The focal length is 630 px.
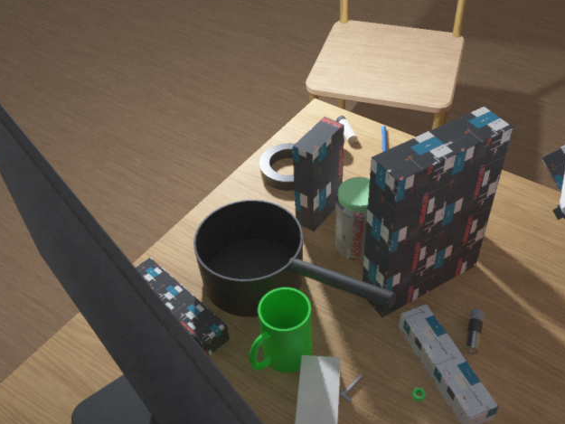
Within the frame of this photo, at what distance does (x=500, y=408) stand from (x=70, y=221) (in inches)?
25.38

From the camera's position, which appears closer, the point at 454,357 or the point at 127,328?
the point at 127,328

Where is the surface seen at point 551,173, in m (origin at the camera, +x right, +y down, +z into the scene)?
(0.380, -0.055, 0.883)

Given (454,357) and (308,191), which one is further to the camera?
(308,191)

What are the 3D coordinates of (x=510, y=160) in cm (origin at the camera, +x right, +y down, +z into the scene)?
(83.8, -18.9, 230.9)

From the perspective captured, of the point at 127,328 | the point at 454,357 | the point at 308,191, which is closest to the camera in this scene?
the point at 127,328

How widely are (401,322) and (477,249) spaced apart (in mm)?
183

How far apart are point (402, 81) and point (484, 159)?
1.092 metres

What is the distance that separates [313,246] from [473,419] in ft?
1.297

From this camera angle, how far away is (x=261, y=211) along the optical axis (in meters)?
1.060

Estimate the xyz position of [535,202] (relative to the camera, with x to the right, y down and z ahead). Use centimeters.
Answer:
(46.2, -1.6, 114.4)

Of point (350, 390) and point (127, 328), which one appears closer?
point (127, 328)

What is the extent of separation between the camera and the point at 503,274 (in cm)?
103.4

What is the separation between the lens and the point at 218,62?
2844 millimetres

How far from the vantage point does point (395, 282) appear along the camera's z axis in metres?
0.936

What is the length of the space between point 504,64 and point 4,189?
6.866ft

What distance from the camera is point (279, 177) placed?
1.187 metres

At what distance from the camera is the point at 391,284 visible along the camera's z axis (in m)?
0.934

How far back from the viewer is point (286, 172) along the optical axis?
1232 millimetres

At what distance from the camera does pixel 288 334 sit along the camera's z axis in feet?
2.814

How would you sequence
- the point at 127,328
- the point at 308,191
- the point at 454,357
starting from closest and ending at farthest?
the point at 127,328, the point at 454,357, the point at 308,191

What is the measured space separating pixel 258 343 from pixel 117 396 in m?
0.222

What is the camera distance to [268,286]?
951mm
